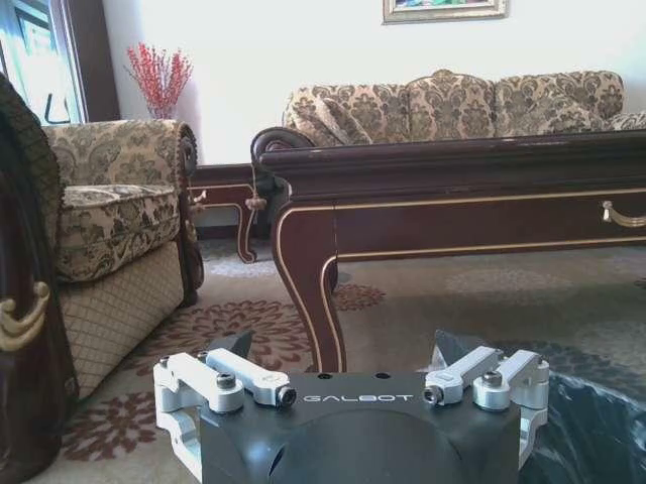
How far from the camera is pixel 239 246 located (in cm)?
201.2

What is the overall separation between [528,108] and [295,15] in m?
1.545

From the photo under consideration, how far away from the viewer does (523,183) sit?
713 millimetres

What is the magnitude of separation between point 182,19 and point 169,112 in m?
0.607

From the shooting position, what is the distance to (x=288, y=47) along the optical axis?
8.387 feet

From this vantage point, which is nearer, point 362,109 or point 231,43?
point 362,109

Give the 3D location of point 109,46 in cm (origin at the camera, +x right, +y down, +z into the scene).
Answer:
(-138.2, -128.6, 252.5)

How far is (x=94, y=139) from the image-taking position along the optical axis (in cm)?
128.1

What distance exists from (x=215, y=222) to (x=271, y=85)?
3.205 feet

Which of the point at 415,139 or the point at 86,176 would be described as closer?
the point at 86,176

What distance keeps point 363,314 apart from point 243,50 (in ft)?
6.773

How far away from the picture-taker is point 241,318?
1.302m

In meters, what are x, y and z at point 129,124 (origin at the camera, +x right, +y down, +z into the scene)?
(-0.648, -0.407, 1.310)

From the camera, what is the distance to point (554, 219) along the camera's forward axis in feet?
2.398

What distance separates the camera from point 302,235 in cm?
73.3

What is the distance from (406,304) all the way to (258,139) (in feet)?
3.300

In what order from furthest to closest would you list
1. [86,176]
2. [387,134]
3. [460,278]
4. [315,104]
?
[387,134], [315,104], [460,278], [86,176]

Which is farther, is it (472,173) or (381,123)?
(381,123)

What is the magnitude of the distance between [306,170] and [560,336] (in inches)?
32.52

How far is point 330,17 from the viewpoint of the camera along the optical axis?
252.2 centimetres

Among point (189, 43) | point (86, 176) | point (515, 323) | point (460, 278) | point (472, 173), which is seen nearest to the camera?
point (472, 173)

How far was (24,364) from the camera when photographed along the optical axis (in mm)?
625

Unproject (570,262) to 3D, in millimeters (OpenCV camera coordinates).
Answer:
(1067, 68, 1715)
